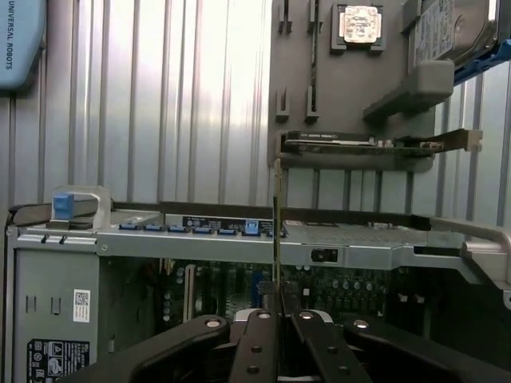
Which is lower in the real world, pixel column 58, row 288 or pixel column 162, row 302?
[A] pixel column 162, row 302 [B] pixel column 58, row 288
A
